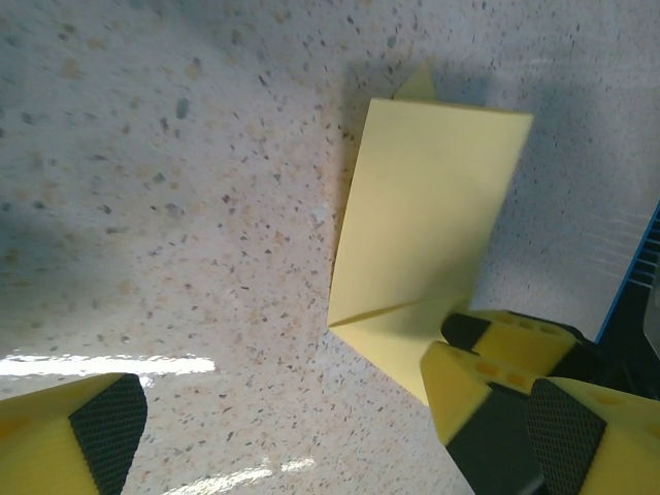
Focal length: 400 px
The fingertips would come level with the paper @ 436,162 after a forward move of 101 mm.
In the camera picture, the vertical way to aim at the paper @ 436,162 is up.
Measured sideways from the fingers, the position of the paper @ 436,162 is 42 mm to the right.
